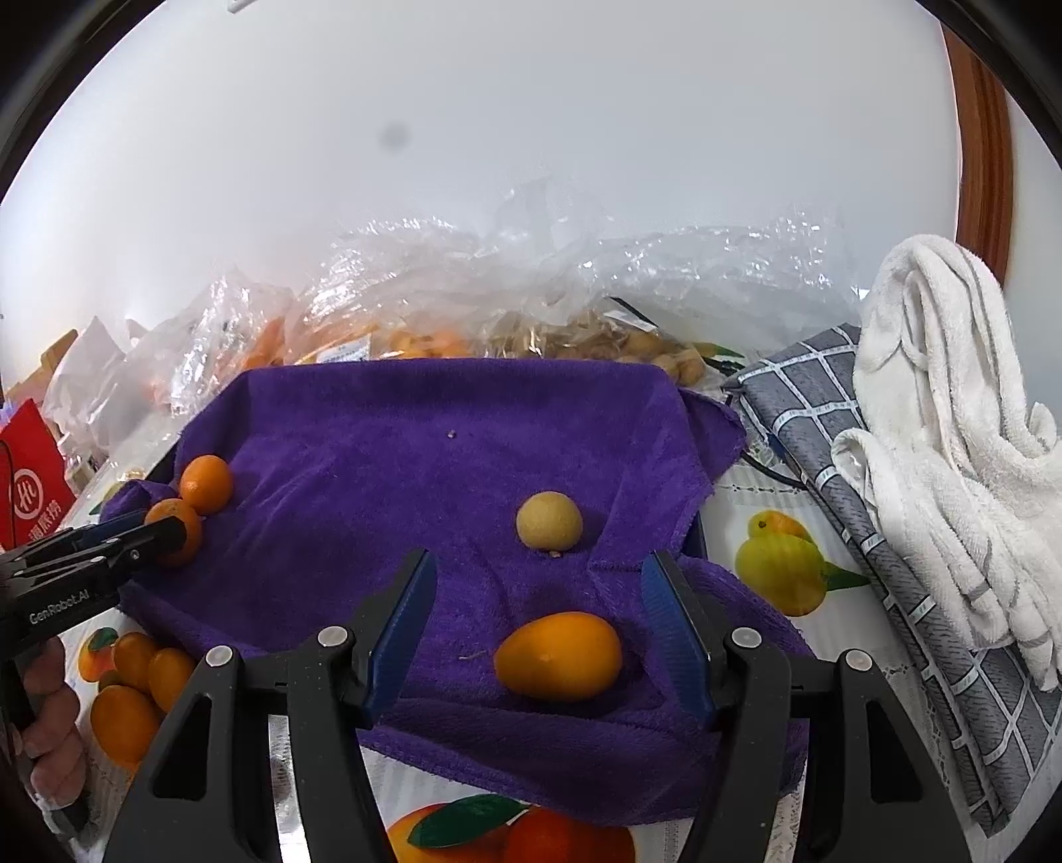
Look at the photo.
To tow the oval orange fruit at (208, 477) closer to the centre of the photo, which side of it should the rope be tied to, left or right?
right
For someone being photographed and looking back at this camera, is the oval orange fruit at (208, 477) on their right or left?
right
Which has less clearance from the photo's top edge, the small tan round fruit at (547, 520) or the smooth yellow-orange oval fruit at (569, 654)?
the small tan round fruit
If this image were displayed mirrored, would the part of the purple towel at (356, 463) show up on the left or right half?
right
